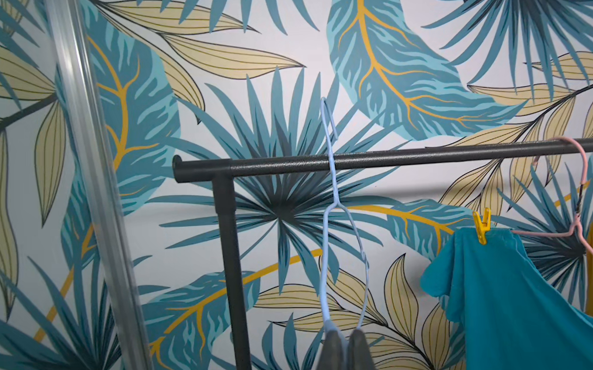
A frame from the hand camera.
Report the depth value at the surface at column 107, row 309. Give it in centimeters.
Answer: 60.0 centimeters
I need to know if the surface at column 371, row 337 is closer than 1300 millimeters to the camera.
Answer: yes
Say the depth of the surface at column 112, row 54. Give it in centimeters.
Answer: 54.9 centimeters
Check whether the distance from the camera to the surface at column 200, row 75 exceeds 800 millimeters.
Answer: no
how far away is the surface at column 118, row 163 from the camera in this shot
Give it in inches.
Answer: 23.2 inches
